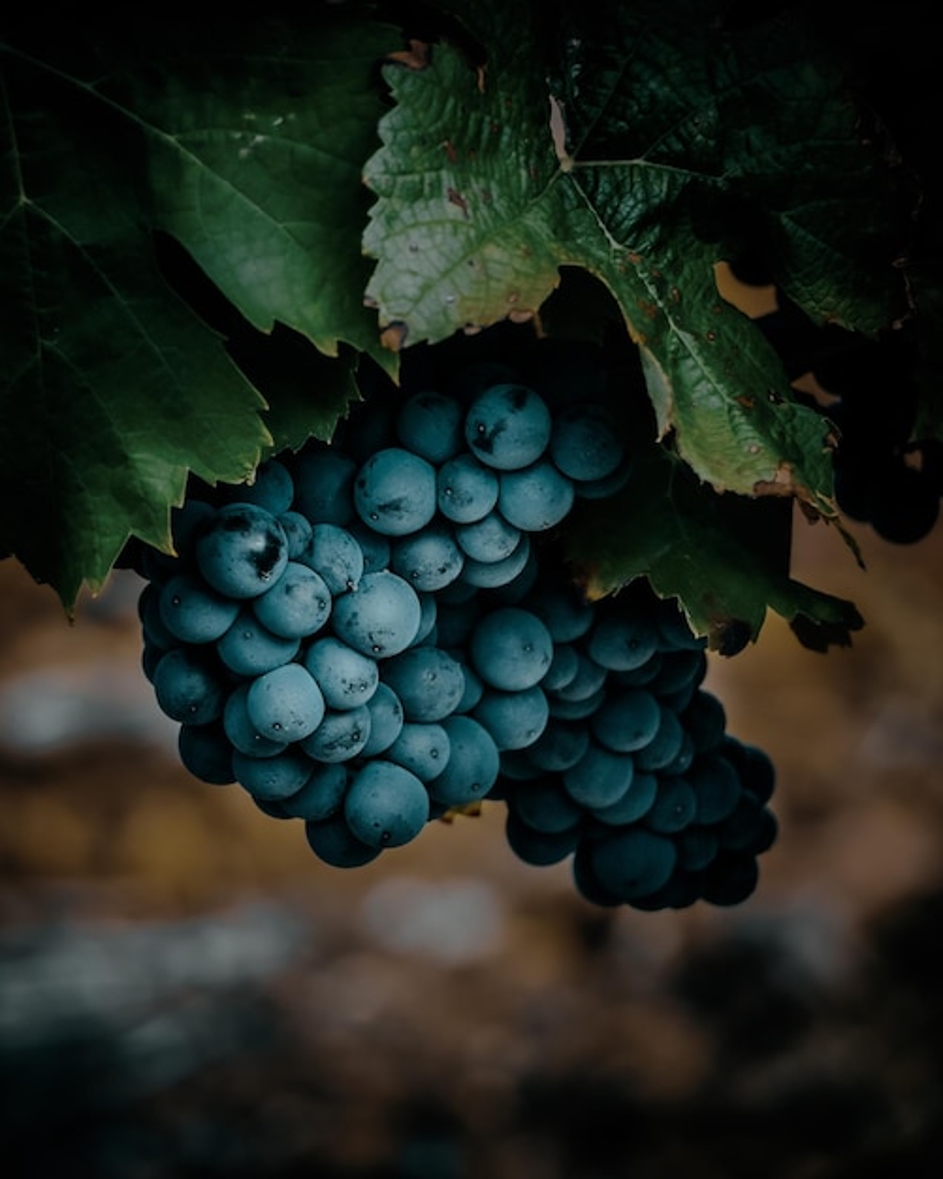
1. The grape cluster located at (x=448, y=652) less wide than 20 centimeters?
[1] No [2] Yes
2
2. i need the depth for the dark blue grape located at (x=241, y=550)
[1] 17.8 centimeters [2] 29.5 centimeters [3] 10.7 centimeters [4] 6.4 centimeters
2
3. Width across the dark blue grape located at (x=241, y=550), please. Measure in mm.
15 millimeters.
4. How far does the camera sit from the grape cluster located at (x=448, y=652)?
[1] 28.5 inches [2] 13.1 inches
2
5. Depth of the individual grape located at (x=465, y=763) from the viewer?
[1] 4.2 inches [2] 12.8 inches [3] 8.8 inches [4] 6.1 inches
2
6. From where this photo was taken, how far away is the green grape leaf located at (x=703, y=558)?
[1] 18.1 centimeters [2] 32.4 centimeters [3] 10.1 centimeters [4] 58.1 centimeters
2
